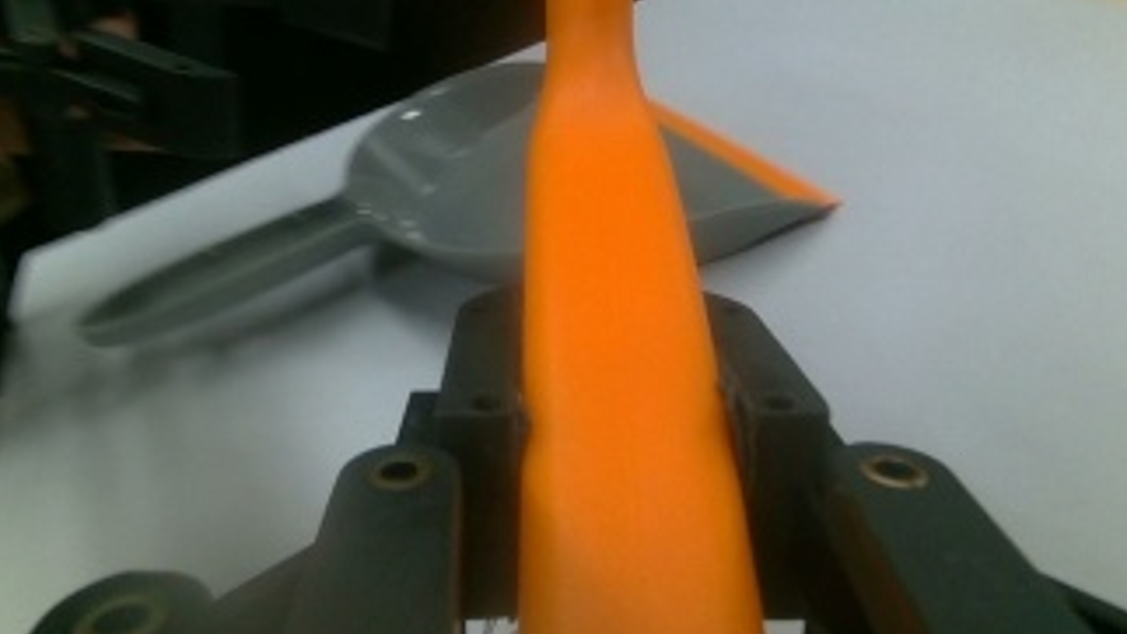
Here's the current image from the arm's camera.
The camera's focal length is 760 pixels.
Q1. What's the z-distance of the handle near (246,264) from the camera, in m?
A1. 0.265 metres.

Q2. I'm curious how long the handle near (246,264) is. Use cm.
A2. 10.0 centimetres.

